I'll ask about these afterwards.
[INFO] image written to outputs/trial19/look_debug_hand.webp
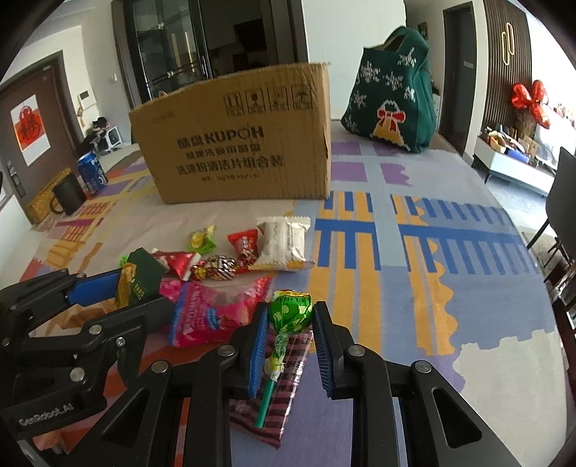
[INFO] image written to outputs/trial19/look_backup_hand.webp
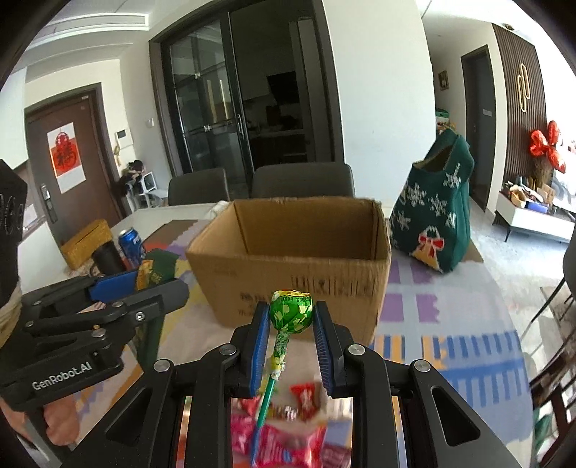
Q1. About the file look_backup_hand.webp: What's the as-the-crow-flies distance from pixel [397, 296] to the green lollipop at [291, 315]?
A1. It comes to 11.5 inches.

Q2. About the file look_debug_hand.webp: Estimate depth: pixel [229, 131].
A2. Around 8.1 inches.

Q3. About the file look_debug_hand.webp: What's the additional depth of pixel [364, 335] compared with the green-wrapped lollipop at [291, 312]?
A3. 1.3 inches.

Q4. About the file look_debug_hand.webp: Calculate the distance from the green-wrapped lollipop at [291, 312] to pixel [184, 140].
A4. About 8.5 inches.

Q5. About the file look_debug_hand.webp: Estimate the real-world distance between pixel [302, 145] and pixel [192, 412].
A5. About 8.5 inches apart.

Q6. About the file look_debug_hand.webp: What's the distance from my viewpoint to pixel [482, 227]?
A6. That's 7.6 inches.

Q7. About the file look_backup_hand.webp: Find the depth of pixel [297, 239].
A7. About 14.4 inches from the camera.

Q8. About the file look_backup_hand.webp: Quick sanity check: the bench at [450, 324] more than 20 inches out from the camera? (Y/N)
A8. N

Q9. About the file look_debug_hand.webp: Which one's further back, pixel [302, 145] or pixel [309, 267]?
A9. Pixel [302, 145], it's more distant.

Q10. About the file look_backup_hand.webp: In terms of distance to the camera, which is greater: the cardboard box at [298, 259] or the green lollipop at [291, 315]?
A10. The cardboard box sits farther back.

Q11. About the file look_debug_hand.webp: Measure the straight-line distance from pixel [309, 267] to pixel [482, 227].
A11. Estimated: 8.7 inches.

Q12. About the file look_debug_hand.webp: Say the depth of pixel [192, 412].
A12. Estimated at 1.7 inches.

